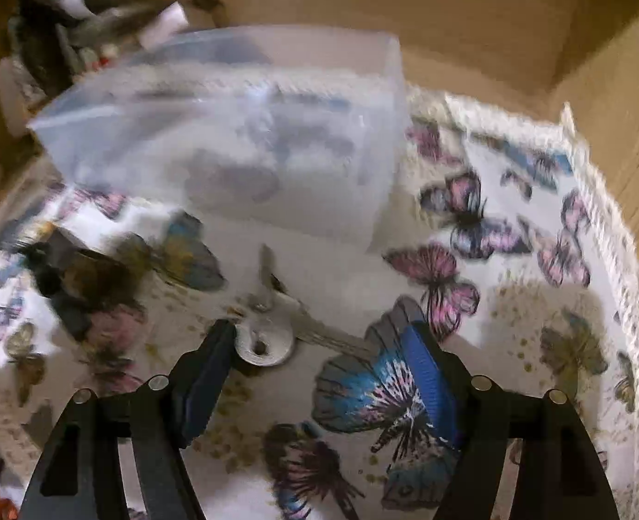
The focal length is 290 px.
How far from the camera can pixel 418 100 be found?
0.788 ft

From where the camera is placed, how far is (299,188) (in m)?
0.16

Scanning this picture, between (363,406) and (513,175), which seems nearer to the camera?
(363,406)

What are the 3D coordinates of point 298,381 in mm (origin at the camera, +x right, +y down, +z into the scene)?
(-9, 50, 110)

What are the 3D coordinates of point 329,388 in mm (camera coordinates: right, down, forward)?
(4, 53, 109)

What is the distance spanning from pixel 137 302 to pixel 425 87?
0.36 meters

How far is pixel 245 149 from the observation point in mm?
158

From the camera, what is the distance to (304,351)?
11.8cm

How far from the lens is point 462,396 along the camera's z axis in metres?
0.07

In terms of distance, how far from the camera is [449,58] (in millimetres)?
249

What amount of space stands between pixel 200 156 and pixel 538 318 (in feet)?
0.72

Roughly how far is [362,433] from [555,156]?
300mm

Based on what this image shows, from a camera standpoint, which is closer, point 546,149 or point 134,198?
point 134,198

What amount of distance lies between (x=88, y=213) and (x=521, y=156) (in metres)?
0.37

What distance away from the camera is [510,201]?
0.17 m

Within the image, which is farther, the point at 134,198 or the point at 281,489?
the point at 134,198

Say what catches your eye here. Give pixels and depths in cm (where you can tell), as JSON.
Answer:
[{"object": "cloth", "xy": [534, 300], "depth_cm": 13.0}, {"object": "clear plastic box", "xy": [233, 133]}]

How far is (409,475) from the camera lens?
83 mm
